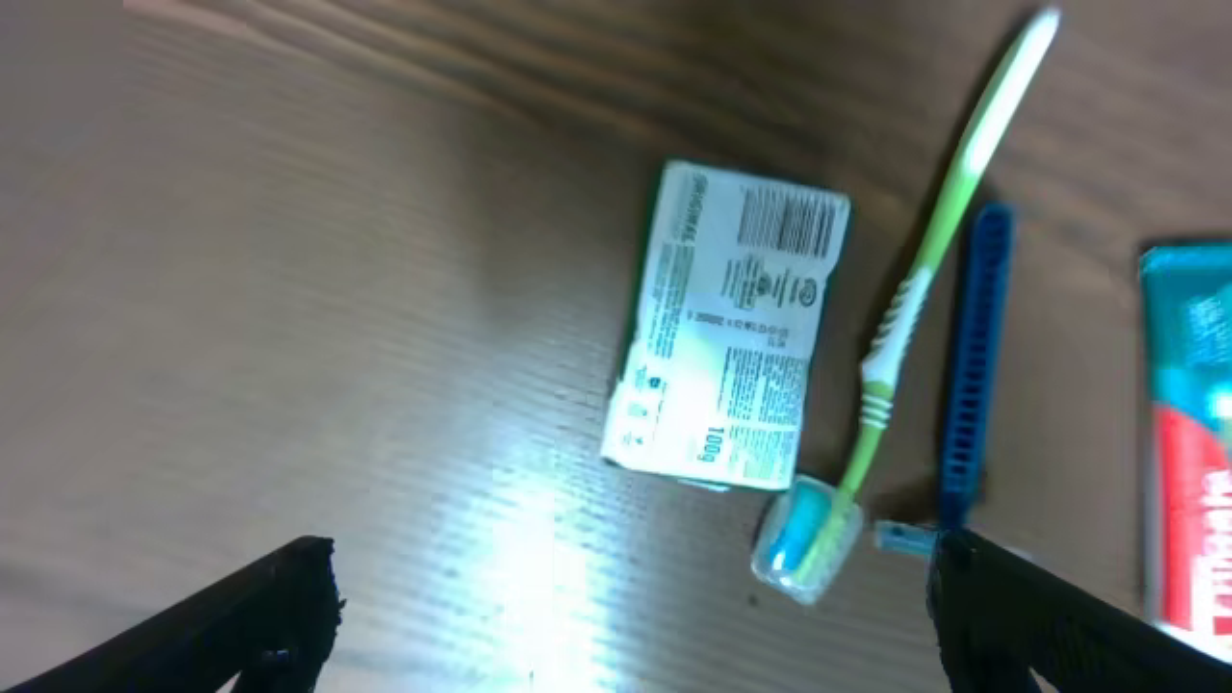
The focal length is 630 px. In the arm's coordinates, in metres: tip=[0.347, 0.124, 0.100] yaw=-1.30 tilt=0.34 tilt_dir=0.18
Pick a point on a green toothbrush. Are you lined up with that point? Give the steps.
Green toothbrush: at (1021, 64)
Going straight down, the gripper lands at: (608, 431)
Error right in the picture: about 0.122 m
Error up in the picture: about 0.108 m
Picture right, in the arm's axes = (cos(yaw), sin(yaw)) = (cos(-1.30), sin(-1.30)) = (0.267, -0.964)
Picture up, in the arm's axes = (-sin(yaw), cos(yaw)) = (0.964, 0.267)
Move = error right * picture right + error up * picture up = 0.122 * (0.267, -0.964) + 0.108 * (0.964, 0.267) = (0.137, -0.089) m
Target = tip + move = (0.347, 0.124) + (0.137, -0.089) = (0.484, 0.035) m
Distance to move = sqrt(0.137^2 + (-0.089)^2) = 0.163 m
Lined up (within 0.02 m)? 0.163 >= 0.02, so no
